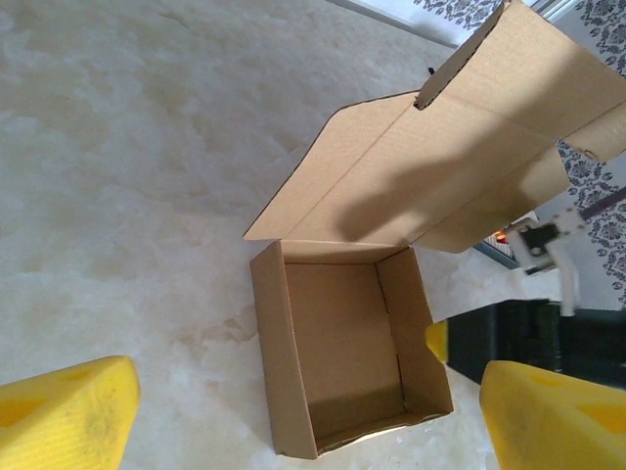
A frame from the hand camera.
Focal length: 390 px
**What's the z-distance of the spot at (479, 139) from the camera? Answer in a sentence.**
The distance between the lens and the spot at (479, 139) is 22.3 cm.

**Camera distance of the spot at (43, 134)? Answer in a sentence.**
The camera sees the spot at (43, 134) at a depth of 27.6 cm.

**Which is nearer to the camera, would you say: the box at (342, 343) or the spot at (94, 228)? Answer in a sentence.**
Looking at the box at (342, 343) and the spot at (94, 228), what sits nearer the lens is the spot at (94, 228).

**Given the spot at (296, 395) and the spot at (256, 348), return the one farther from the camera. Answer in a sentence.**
Depth comparison of the spot at (296, 395) and the spot at (256, 348): the farther is the spot at (256, 348).

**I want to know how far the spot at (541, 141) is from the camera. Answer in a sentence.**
From the lens, the spot at (541, 141) is about 24.0 cm away.

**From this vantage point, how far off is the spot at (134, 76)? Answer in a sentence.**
Looking through the camera, the spot at (134, 76) is about 33.5 cm away.

